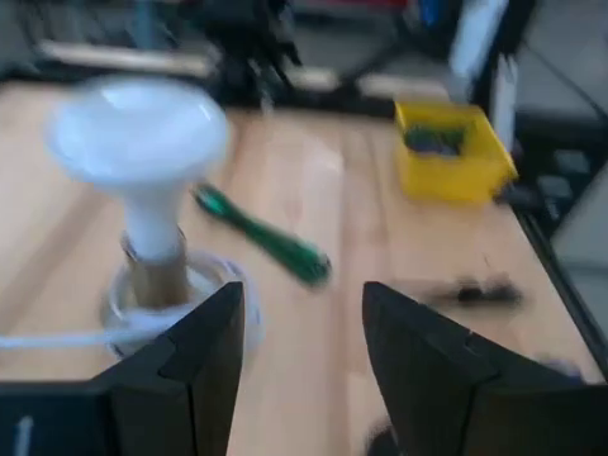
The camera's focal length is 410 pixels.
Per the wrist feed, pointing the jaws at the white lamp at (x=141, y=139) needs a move up.
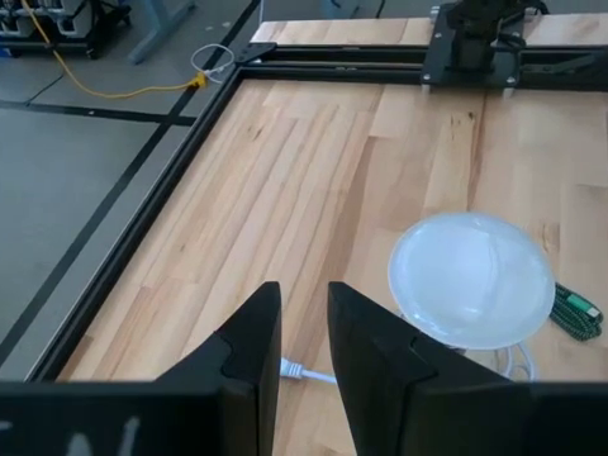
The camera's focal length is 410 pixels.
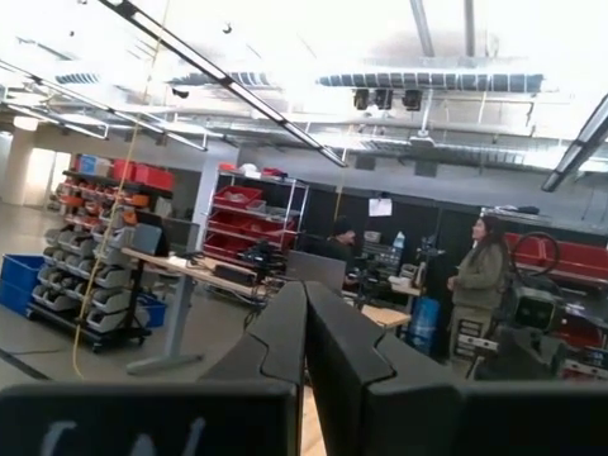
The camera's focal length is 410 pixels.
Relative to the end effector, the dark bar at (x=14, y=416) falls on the left.
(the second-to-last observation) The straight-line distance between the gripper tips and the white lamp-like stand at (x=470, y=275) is 17.7 cm.
